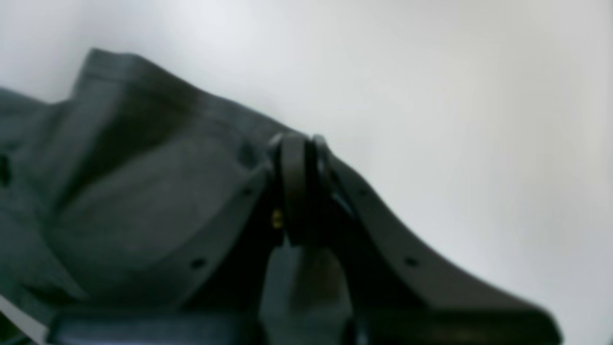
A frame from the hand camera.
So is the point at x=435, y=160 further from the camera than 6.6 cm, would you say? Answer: Yes
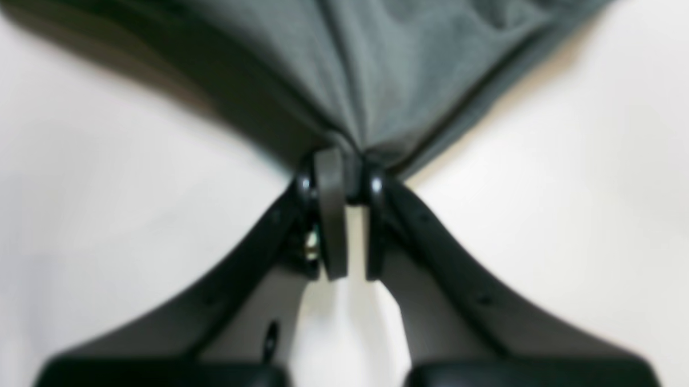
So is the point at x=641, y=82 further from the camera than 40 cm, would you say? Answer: No
